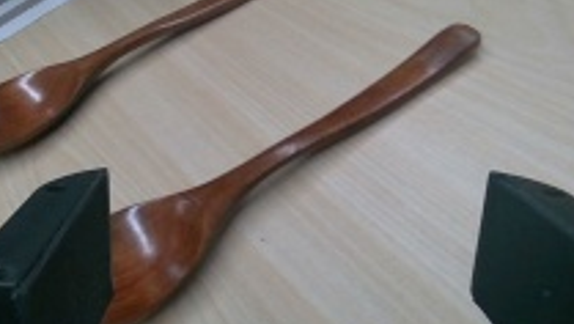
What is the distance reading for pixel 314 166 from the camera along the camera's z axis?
0.670 feet

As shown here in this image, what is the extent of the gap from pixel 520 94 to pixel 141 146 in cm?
13.7

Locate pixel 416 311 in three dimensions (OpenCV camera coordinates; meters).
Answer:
(0.034, 0.040, 0.164)

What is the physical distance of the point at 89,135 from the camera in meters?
0.238

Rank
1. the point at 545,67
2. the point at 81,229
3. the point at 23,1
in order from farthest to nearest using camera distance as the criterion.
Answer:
1. the point at 23,1
2. the point at 545,67
3. the point at 81,229

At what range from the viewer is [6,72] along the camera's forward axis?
28.1cm

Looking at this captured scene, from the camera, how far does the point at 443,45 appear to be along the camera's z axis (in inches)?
8.70

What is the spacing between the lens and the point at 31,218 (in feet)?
0.266

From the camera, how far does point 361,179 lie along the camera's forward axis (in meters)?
0.196

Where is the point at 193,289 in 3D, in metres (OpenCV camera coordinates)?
(-0.029, 0.039, 0.182)

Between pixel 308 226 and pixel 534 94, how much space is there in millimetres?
88

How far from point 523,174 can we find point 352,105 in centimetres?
5.9

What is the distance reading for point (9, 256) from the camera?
0.232 ft

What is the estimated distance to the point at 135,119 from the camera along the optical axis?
0.782 ft

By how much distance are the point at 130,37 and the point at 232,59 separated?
0.049m

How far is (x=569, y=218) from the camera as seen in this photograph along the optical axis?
0.284 feet

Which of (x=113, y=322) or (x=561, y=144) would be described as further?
(x=561, y=144)

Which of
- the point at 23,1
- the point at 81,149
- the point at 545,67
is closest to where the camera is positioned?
the point at 545,67

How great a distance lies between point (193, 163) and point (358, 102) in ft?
0.205

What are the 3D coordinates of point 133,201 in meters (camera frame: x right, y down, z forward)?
(-0.055, 0.014, 0.210)

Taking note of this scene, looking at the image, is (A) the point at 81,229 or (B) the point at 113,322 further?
(B) the point at 113,322

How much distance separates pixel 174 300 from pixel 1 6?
0.766 feet

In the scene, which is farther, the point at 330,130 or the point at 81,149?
the point at 81,149
